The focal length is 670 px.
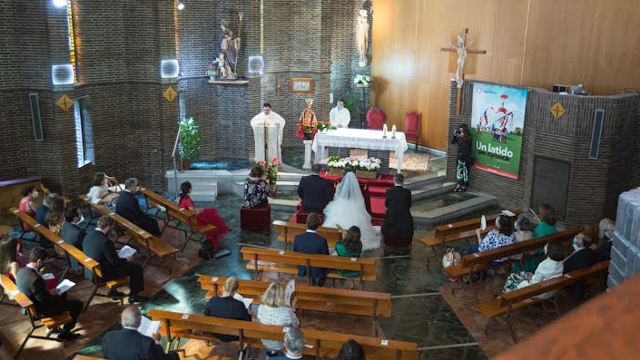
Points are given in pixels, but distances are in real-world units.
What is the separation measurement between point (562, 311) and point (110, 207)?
871cm

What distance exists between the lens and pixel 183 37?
712 inches

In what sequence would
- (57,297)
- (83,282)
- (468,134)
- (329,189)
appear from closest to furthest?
1. (57,297)
2. (83,282)
3. (329,189)
4. (468,134)

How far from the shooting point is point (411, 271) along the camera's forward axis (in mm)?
11769

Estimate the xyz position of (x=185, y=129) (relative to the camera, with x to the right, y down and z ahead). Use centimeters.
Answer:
(-346, -131, 1731)

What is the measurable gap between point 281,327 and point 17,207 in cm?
900

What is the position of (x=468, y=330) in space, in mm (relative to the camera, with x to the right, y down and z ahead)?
(2155, 2180, 9578)

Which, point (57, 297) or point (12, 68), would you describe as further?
point (12, 68)

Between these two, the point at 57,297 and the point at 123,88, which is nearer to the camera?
the point at 57,297

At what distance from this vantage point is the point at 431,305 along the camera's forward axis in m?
10.4

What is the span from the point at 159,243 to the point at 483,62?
10.9 m

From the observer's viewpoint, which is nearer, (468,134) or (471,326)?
(471,326)

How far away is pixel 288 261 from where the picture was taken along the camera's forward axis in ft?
33.4

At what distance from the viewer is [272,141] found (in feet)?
58.4

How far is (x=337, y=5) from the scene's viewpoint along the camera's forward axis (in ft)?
70.1

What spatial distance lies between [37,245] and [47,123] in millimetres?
3201

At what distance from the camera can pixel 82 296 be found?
1056cm

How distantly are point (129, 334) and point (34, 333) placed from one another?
309 centimetres

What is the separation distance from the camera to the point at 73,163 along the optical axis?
50.3 ft

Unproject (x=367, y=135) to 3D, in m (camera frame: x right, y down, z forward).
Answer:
(1.18, -1.11, 16.62)

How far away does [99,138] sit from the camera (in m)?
16.4

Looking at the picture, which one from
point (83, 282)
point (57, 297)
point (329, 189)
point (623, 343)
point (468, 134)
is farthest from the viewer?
point (468, 134)

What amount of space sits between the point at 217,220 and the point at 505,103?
7301 mm
